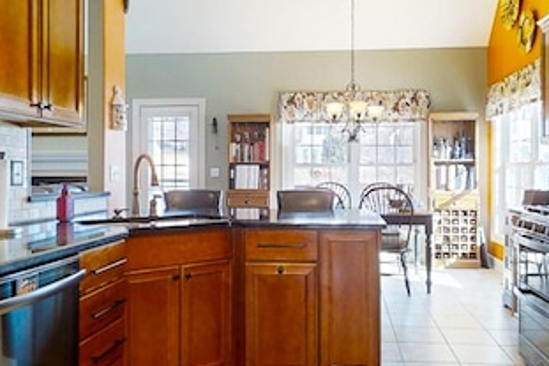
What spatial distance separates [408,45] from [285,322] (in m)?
4.75

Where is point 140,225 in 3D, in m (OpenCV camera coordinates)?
(-0.64, 0.20, 2.41)

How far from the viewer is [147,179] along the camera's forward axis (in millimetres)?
6719

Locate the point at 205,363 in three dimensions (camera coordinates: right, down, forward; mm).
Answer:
(-338, 898, 2504)

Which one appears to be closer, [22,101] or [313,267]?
[22,101]

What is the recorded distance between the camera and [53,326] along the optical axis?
1667 mm

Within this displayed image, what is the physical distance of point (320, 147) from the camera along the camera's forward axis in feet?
21.2

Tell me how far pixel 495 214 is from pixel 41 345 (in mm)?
5331

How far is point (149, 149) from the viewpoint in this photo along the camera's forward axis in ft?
22.0

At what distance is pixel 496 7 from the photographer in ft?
18.3

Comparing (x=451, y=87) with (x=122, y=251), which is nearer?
(x=122, y=251)

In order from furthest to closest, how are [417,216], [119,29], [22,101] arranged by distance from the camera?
1. [417,216]
2. [119,29]
3. [22,101]

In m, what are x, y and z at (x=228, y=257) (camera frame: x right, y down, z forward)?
(-0.23, 0.38, 2.57)

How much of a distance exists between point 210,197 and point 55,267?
6.09 feet

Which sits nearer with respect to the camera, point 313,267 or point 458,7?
point 313,267

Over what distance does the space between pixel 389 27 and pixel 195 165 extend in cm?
305

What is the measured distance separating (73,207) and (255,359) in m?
1.23

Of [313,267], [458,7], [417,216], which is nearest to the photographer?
[313,267]

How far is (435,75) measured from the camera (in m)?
6.17

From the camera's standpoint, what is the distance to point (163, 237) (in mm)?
2356

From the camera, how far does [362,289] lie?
2.46 meters

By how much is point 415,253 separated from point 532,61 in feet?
7.69

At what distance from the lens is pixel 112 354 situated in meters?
2.11
